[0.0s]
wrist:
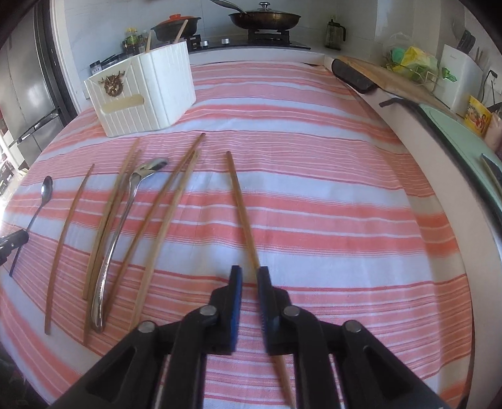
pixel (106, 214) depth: 17 centimetres
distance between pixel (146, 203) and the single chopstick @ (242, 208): 9 centimetres
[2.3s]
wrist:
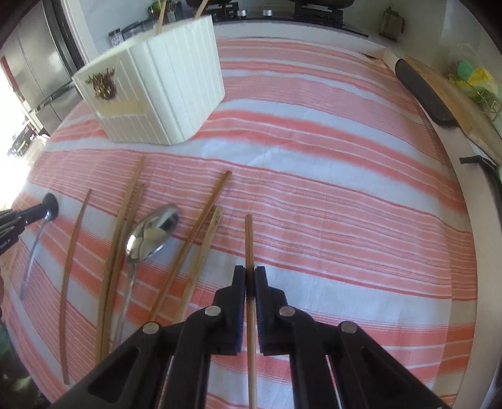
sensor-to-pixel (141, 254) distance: 14 centimetres
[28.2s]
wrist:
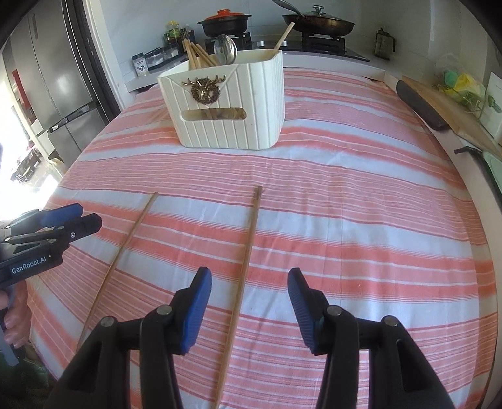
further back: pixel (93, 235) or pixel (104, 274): pixel (93, 235)
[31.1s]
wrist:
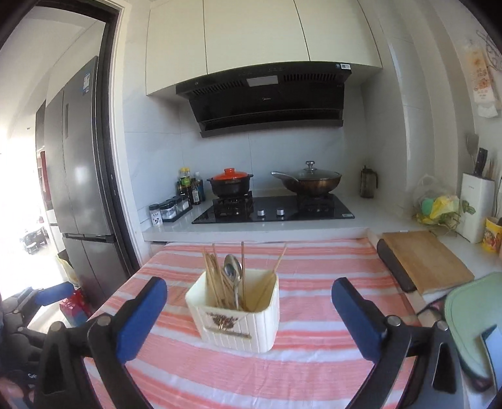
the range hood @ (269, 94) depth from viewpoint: 97 centimetres
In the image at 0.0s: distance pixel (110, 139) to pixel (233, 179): 26 centimetres
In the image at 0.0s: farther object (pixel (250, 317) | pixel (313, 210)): pixel (313, 210)
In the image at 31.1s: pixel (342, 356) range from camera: 26 centimetres
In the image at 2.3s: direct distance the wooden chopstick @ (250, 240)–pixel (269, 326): 8 centimetres
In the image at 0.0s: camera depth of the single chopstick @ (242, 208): 17 centimetres
